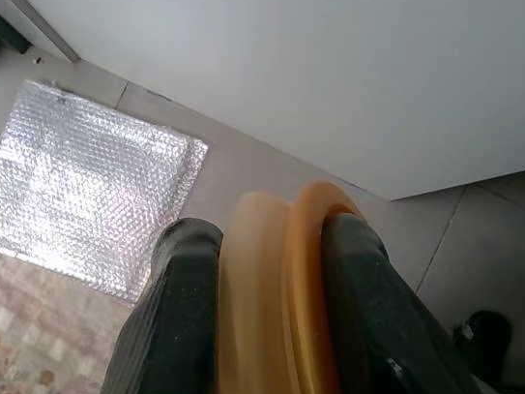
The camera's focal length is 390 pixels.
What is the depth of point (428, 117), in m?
0.335
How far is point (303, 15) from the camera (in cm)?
27.7
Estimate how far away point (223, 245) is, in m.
0.083
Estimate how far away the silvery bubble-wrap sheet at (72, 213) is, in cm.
64.8
